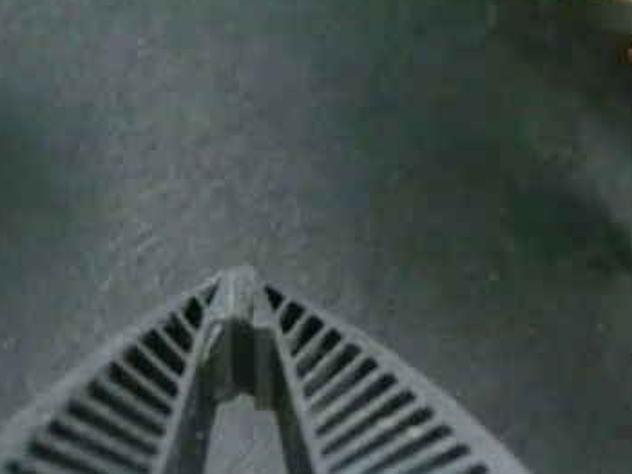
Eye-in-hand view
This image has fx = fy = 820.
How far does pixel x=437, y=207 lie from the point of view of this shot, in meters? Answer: 0.203 m
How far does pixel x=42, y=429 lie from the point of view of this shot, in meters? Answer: 0.097 m
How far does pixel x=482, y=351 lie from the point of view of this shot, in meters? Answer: 0.201 m
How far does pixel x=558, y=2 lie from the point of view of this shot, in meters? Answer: 0.221 m
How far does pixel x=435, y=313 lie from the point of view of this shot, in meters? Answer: 0.200 m
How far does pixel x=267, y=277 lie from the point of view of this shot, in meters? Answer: 0.196 m
